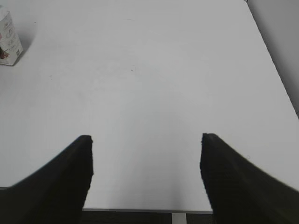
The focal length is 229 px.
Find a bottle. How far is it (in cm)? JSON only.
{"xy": [9, 39], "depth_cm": 41.2}
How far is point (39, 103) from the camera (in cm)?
40.9
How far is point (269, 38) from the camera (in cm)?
61.2
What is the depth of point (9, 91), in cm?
41.7
